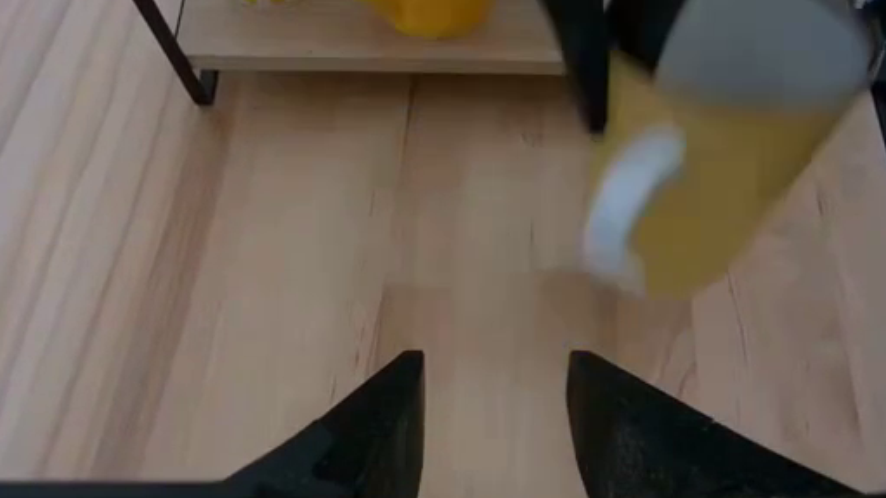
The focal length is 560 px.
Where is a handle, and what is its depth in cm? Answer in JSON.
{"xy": [642, 169], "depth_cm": 19.1}
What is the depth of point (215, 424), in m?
0.301
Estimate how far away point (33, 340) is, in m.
0.313
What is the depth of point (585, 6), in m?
0.178
